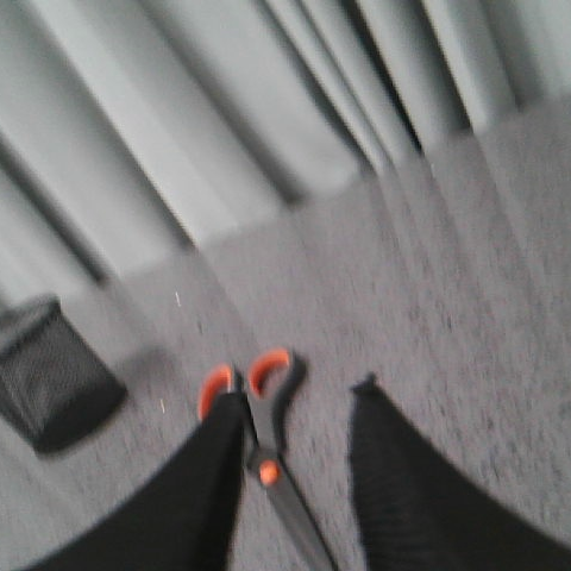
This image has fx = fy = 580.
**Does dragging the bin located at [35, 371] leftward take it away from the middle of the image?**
Yes.

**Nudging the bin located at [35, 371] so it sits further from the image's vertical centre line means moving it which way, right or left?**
Left.

